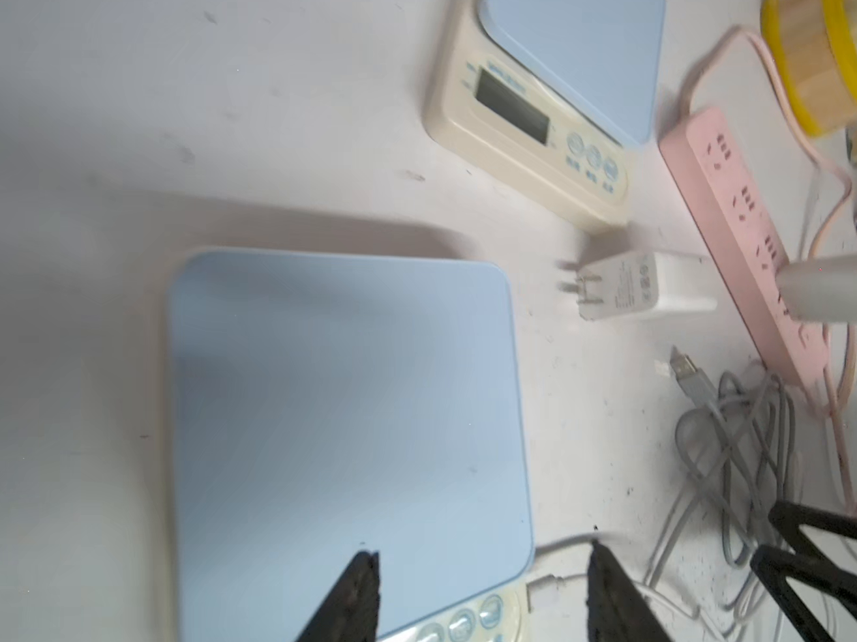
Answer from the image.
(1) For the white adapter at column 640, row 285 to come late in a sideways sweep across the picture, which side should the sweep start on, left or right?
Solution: left
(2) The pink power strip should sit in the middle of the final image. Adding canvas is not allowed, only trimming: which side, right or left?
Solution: left
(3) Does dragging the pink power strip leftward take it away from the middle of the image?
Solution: no
